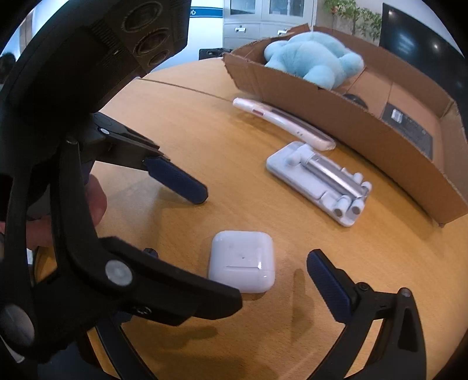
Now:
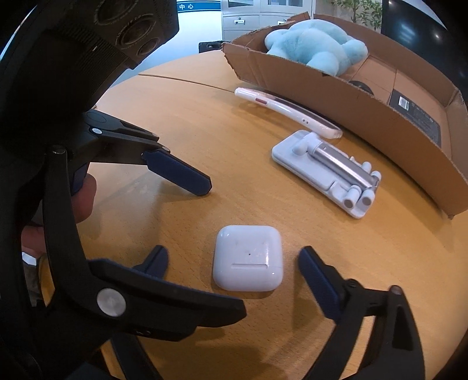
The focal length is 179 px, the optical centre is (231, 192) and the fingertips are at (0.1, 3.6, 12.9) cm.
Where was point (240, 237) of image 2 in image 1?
[235, 241]
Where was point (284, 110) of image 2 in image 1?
[279, 121]
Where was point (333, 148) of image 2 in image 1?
[325, 160]
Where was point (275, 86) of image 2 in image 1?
[271, 97]
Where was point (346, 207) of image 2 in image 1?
[336, 216]
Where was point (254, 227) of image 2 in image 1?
[248, 233]
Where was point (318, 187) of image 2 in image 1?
[310, 197]
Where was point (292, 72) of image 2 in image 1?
[288, 85]
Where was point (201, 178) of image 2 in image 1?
[198, 187]
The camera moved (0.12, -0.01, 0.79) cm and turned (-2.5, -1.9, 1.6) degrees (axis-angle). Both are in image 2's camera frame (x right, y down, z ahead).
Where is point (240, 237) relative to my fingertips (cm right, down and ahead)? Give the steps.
In image 1: (235, 241)
Lens distortion: small
Corrected for the turn = (235, 241) rotated by (2.5, 1.9, -1.6) degrees = (242, 233)
Disparity in y = 233 - 237 = -4 px, too small to triangulate
Depth: about 10.5 cm
Right of the camera = (x - centre x) * depth / focal length = (240 - 231) * 10.5 / 179 = 0.5 cm
Down from the camera = (y - centre y) * depth / focal length = (237 - 192) * 10.5 / 179 = 2.6 cm
From the fingertips = (right, down, depth) - fingertips = (0.5, 2.6, 10.5) - (0.1, 3.6, 12.9) = (0.4, -1.0, -2.4) cm
Between the fingers? maybe
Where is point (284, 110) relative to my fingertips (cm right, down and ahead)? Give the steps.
In image 1: (279, 121)
Lens distortion: too large to triangulate
Depth: about 17.1 cm
Right of the camera: about 5.7 cm
Down from the camera: about -8.9 cm
From the fingertips = (right, down, depth) - fingertips = (5.7, -8.9, 17.1) - (0.1, 3.6, 12.9) = (5.6, -12.5, 4.2) cm
Between the fingers? no
